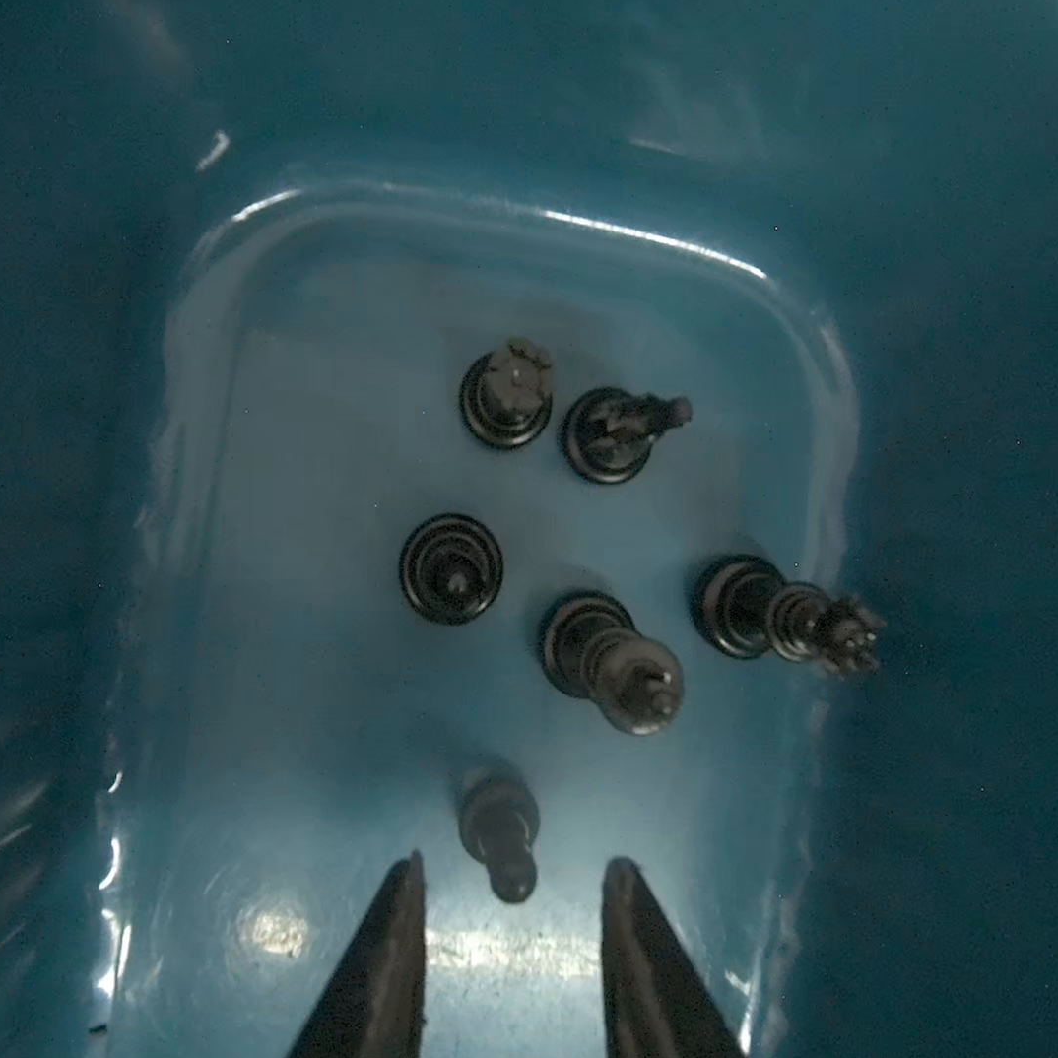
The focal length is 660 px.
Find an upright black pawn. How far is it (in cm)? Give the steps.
Position in the image: (497, 823)
Opposite edges: (460, 837), (537, 837)
Size in the image = 537 - 460 = 77 px
Real size: about 1.5 cm
Depth = focal length * real size / size in the image = 660 * 1.5 / 77 = 12.9 cm
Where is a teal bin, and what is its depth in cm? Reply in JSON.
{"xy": [1015, 463], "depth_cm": 10.3}
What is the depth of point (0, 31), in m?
0.07
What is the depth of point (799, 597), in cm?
10.9
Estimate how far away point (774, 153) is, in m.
0.11
